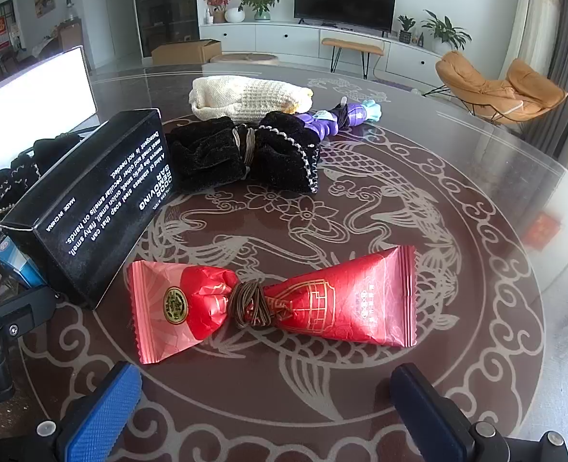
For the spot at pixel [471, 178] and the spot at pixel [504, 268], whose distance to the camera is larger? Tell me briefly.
That would be the spot at pixel [471, 178].

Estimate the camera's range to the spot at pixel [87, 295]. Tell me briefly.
Depth: 11.4 centimetres.

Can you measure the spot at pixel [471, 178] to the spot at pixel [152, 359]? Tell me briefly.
roughly 28.0 centimetres

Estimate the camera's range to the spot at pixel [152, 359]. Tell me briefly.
Looks like 10.3 centimetres.

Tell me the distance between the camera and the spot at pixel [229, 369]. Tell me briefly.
10.7 centimetres.

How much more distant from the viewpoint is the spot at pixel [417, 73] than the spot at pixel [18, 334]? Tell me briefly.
I'd say 204.4 centimetres.

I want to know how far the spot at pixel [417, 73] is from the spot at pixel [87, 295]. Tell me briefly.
My estimate is 276.6 centimetres.

